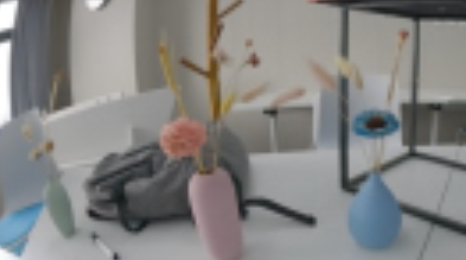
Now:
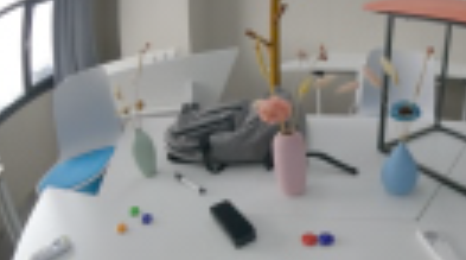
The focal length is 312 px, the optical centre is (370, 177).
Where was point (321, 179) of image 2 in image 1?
[266, 236]
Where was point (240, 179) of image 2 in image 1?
[162, 241]
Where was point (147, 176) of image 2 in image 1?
[66, 236]
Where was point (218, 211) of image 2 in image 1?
out of view
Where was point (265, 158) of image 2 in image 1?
[191, 210]
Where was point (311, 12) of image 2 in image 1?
[261, 47]
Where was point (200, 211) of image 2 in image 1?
out of view
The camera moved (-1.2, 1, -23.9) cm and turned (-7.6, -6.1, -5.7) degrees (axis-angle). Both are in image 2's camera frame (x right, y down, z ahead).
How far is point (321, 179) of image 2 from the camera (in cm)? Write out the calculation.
In image 1: (266, 236)
Lens distortion: too large to triangulate
Depth ≈ 82.1 cm
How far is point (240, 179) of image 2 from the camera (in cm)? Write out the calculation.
In image 1: (162, 241)
Lens distortion: too large to triangulate
Depth ≈ 79.6 cm
